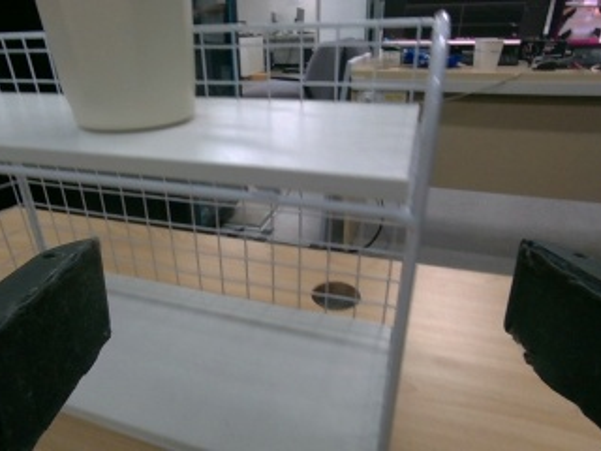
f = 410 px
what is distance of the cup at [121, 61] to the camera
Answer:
Close to 7.6 in.
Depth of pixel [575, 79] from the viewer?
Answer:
51.0 in, roughly.
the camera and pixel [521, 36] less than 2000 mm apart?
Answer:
yes
